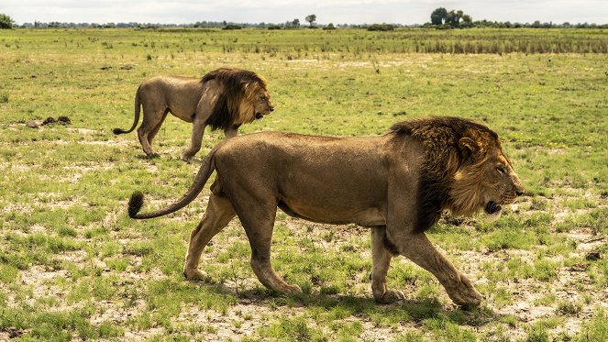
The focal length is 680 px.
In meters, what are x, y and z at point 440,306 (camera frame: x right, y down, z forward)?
(1.41, 1.41, 7.07)

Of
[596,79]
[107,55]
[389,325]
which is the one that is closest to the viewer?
[389,325]

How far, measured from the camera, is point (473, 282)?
7.86 meters

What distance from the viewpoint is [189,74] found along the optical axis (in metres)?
32.4

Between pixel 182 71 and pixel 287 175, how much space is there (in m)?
27.7

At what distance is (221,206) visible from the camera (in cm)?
771

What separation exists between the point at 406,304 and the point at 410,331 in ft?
2.19

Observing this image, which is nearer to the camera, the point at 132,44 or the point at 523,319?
the point at 523,319

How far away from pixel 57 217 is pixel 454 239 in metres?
5.87

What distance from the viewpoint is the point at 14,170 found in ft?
44.0

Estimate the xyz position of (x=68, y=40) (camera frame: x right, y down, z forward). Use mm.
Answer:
(-20974, -11589, 60812)

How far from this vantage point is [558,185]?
12.6 metres

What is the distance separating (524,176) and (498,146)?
20.8 feet

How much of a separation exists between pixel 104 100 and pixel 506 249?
60.1ft

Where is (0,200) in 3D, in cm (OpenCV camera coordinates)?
(-497, 48, 1119)

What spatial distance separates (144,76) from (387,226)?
26.5m

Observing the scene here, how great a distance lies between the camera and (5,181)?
41.0ft

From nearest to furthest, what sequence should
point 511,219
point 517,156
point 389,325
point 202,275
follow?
1. point 389,325
2. point 202,275
3. point 511,219
4. point 517,156

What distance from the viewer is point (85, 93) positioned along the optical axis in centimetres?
2573

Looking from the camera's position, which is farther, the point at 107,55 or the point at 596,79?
the point at 107,55

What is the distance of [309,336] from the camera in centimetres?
630

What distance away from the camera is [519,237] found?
9500 millimetres

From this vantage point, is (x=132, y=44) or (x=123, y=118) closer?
(x=123, y=118)
